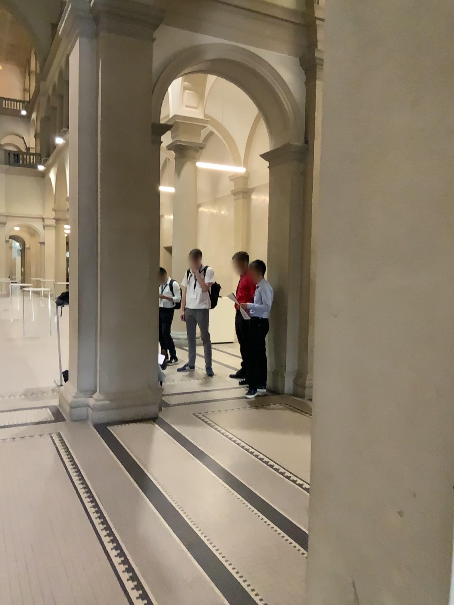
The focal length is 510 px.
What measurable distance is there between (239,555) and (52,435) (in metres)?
2.55

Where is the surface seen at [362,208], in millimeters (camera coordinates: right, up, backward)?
(369, 239, -1376)

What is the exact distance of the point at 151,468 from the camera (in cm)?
396

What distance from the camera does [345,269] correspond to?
4.76 ft

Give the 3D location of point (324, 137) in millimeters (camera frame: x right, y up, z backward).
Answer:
(296, 481, -1529)

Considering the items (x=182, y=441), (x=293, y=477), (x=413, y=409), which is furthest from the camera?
(x=182, y=441)

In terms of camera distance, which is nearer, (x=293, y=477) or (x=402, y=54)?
(x=402, y=54)

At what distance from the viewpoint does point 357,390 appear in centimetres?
140

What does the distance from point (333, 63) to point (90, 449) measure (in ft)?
12.4

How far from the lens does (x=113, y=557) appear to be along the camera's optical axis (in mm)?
2695

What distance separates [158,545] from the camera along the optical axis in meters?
2.83

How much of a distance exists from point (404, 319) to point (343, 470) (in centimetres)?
50

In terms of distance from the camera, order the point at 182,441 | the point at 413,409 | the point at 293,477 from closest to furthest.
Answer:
the point at 413,409 < the point at 293,477 < the point at 182,441

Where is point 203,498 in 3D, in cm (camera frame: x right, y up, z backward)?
(-15, -138, -343)

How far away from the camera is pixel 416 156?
120 cm

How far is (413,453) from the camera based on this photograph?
1.21 meters

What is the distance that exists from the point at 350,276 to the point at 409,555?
28.2 inches

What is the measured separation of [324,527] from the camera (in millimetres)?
1510

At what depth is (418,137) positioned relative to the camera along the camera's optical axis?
1189mm

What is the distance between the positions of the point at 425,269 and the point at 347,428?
52 centimetres

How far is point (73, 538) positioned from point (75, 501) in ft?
1.58
